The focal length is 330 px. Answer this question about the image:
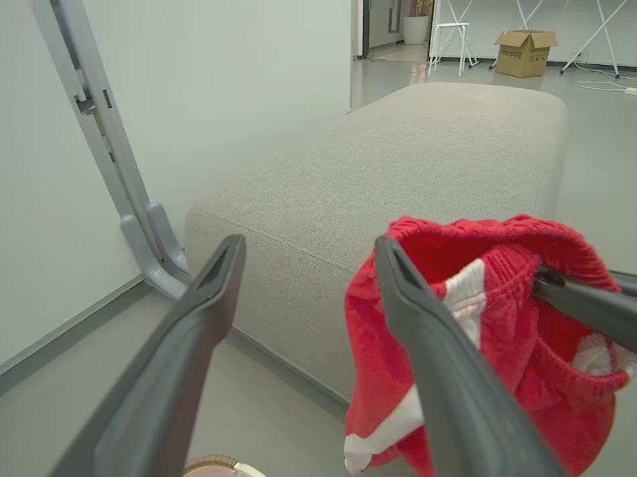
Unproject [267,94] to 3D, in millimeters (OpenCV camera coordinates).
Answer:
(-153, -434, 953)

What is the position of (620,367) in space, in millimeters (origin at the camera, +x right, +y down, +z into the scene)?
(125, 54, 137)

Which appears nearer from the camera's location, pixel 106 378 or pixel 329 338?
pixel 329 338

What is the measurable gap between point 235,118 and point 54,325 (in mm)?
656

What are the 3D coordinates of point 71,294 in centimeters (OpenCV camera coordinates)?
(-52.1, 12.0, 65.3)

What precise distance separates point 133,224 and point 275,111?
547 millimetres

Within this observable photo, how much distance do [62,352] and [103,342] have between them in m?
0.090

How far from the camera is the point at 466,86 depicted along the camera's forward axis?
1043mm

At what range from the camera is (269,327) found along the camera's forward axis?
0.504 metres

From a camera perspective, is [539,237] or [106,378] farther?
[106,378]

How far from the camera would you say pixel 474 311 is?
132mm

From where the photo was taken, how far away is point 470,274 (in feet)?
0.433

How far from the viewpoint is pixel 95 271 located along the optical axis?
2.239 ft

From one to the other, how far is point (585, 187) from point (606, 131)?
787 millimetres

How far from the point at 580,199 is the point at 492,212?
3.612ft

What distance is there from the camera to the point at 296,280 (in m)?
0.432

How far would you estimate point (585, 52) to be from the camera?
301.1 cm

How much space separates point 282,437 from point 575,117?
7.961 feet

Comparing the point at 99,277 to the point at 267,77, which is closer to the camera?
the point at 99,277

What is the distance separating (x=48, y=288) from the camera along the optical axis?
611 millimetres

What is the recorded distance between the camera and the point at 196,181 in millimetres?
834

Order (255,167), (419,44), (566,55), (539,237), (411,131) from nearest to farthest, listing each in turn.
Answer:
(539,237) → (255,167) → (411,131) → (566,55) → (419,44)

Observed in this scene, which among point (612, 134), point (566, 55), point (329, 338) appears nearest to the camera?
point (329, 338)
